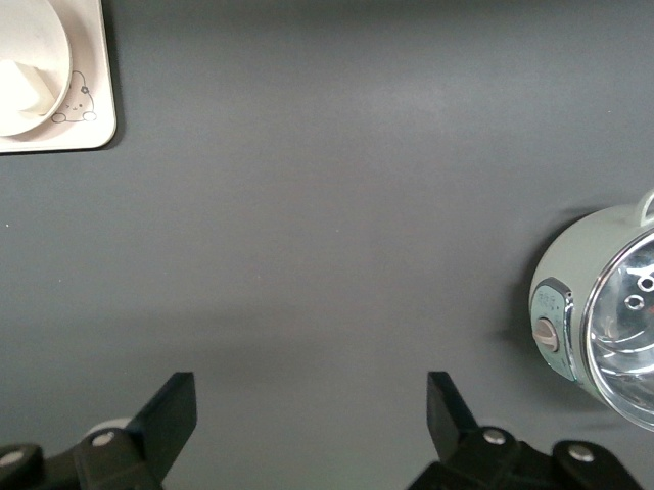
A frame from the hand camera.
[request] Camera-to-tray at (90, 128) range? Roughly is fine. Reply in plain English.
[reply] The estimated depth of the tray at (90, 128) from the camera is 51 centimeters.
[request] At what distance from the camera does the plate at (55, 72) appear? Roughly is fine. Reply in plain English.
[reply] Along the camera's viewing axis, the plate at (55, 72) is 51 centimeters out.
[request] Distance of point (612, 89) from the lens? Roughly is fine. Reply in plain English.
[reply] The distance from the camera to point (612, 89) is 49 centimeters.
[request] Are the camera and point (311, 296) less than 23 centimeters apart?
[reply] No.
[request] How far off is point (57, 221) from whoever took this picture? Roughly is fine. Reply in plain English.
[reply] Point (57, 221) lies at roughly 54 centimeters from the camera.
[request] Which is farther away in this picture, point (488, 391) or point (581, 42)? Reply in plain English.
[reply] Looking at point (488, 391) and point (581, 42), the one further back is point (488, 391).
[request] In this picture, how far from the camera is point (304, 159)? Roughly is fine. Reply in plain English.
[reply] Point (304, 159) sits 51 centimeters from the camera.
